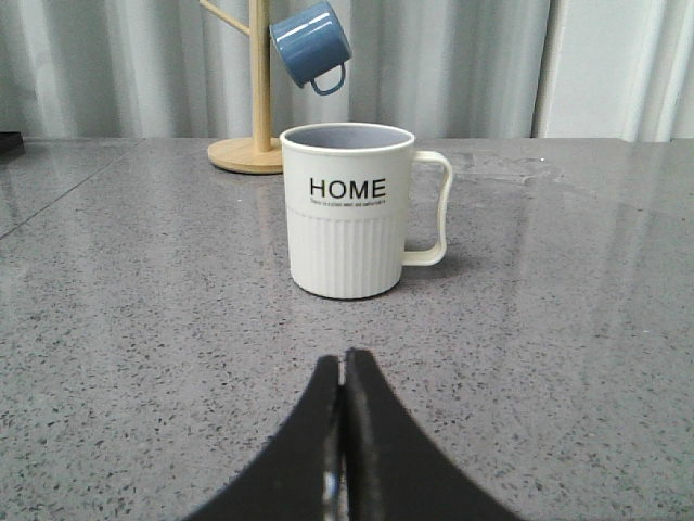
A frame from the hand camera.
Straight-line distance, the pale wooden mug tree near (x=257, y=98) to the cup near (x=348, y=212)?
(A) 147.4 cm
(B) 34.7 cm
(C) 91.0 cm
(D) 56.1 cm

(B) 34.7 cm

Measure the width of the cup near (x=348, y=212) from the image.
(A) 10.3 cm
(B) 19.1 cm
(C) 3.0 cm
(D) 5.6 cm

(A) 10.3 cm

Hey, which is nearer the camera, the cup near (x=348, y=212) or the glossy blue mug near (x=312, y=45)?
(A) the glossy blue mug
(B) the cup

(B) the cup

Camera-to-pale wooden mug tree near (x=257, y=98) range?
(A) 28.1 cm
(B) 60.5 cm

(B) 60.5 cm

